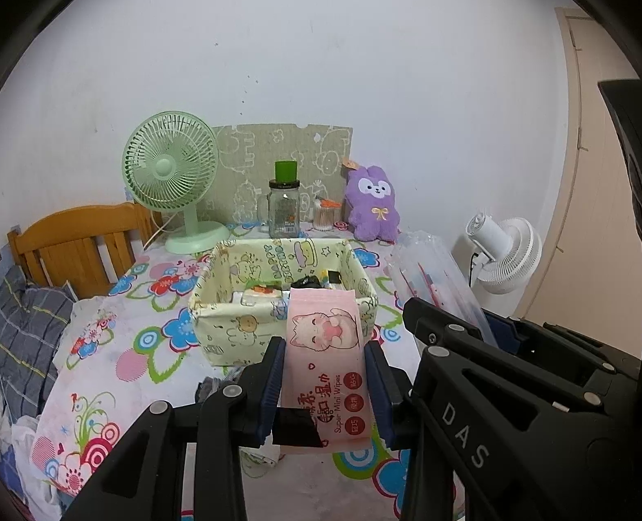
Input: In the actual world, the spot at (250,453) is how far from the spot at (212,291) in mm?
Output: 188
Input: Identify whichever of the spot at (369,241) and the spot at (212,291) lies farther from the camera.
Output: spot at (369,241)
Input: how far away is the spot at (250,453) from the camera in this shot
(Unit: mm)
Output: 171
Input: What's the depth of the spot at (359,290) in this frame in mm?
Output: 292
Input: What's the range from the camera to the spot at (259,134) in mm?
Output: 600
